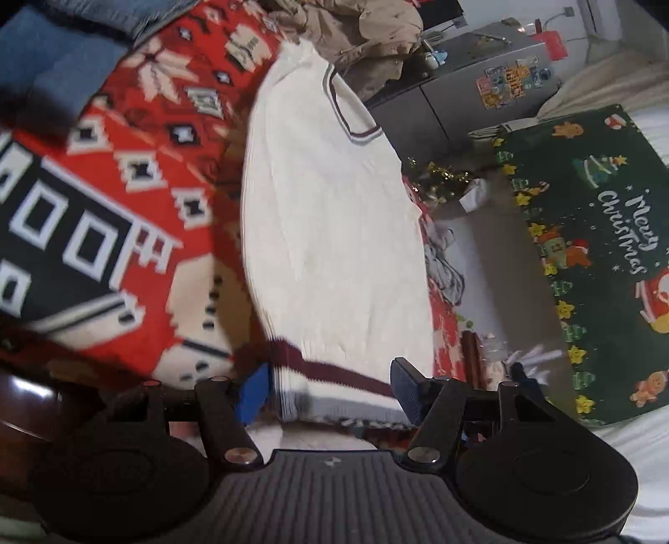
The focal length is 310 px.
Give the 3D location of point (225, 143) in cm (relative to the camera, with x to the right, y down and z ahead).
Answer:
(-8.5, -11.7, 21.4)

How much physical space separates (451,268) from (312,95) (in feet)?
1.48

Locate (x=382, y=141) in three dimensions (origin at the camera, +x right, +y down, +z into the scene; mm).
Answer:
(101, -313, 586)

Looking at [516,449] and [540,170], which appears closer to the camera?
[516,449]

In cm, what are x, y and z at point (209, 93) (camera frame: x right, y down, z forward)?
(-10.6, -16.9, 21.0)

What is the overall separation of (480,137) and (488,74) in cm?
37.5

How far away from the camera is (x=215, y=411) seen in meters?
0.08

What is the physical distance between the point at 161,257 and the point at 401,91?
1673mm

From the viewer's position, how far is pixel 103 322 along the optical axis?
11.3 cm

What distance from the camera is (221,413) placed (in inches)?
3.05

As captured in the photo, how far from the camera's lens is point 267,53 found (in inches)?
12.71

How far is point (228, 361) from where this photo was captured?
170 millimetres

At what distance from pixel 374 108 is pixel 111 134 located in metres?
1.66

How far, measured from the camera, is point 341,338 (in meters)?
0.27

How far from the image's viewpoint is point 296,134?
30.6 cm

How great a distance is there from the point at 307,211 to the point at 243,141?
8.7cm

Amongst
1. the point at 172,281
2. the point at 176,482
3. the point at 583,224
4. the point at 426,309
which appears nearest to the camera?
the point at 176,482

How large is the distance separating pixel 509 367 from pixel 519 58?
1533 millimetres

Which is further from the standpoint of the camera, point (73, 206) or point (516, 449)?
point (73, 206)

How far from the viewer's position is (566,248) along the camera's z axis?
989 millimetres

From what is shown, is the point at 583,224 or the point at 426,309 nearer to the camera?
the point at 426,309

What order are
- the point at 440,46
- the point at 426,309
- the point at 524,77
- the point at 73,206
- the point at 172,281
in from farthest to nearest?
1. the point at 440,46
2. the point at 524,77
3. the point at 426,309
4. the point at 172,281
5. the point at 73,206

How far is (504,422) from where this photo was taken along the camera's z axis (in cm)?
6.8
